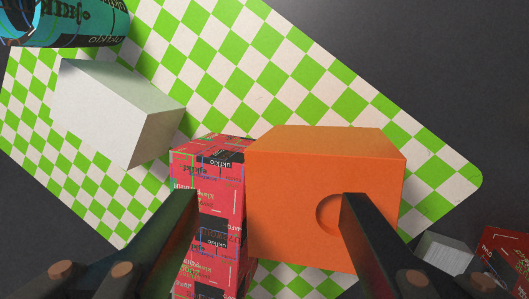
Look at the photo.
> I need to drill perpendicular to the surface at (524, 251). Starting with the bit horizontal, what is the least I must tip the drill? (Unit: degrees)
0
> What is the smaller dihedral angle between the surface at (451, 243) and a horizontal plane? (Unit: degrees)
90
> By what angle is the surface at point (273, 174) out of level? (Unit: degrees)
0
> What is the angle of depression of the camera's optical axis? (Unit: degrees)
68
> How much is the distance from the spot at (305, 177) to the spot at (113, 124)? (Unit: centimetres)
14.2
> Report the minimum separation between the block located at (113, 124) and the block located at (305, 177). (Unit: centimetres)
7.9
